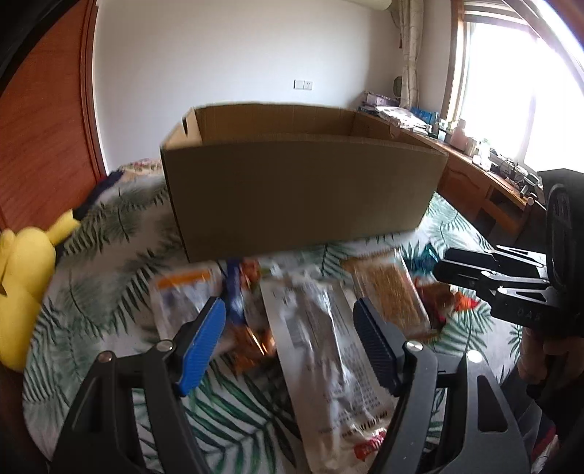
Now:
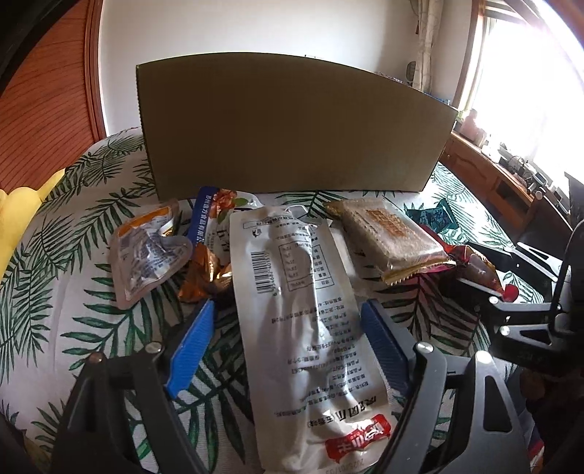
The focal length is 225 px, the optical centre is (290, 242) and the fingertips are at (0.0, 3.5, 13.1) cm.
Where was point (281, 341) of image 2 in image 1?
[317, 381]
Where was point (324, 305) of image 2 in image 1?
[344, 351]
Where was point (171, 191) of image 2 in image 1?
[200, 256]
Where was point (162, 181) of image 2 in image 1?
[192, 249]
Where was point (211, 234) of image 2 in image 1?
[249, 305]
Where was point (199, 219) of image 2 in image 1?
[235, 290]
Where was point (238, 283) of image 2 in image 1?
[279, 343]
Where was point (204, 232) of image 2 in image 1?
[242, 302]
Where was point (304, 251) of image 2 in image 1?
[326, 314]
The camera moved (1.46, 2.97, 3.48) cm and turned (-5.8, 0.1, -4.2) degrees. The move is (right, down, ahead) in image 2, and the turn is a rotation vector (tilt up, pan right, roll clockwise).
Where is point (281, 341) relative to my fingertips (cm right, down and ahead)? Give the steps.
Same point in image 1: (317, 381)
Lens distortion: too large to triangulate
Depth ≈ 9.7 cm
Right of the camera ≈ -0.4 cm
Down from the camera ≈ 4.6 cm
Offset = (right, down, depth) − fingertips = (-0.4, 4.6, 9.7) − (0.0, 3.5, 13.1) = (-0.4, 1.1, -3.4) cm
Is that point where the fingertips would close? maybe
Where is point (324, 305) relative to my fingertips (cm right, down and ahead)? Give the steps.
Same point in image 1: (344, 351)
Lens distortion: too large to triangulate
Depth ≈ 11.2 cm
Right of the camera ≈ 1.8 cm
Down from the camera ≈ 3.3 cm
Offset = (right, down, depth) − fingertips = (1.8, 3.3, 11.2) − (0.0, 3.5, 13.1) = (1.8, -0.2, -1.9) cm
Is that point where the fingertips would close? yes
